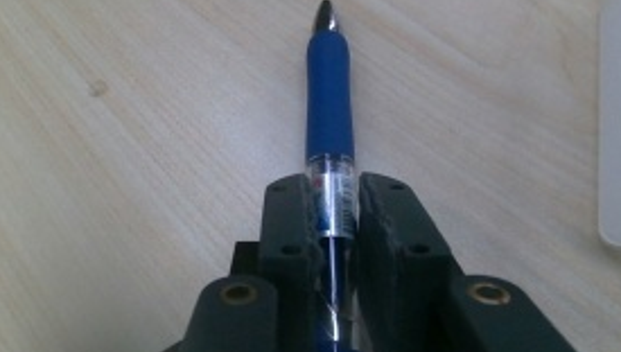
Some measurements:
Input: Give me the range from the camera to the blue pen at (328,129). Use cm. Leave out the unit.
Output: 10.2
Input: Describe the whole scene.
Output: A pen with a blue grip and a clear barrel section lies on a light wood-grain surface, pointing away from the camera. The two dark jaws of a gripper reach in from the bottom, one on either side of it. Part of a pale object with a rounded corner shows at the right edge.
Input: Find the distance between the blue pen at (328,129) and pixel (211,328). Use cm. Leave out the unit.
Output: 5.3
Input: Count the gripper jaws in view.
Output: Two gripper jaws.
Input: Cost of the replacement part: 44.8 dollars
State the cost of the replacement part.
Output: The replacement part costs 44.8 dollars.
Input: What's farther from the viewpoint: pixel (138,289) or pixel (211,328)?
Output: pixel (138,289)
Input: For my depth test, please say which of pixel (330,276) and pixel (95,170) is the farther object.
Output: pixel (95,170)
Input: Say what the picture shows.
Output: The picture shows a blue pen between the dark jaws of a gripper, above a light wood-grain surface.
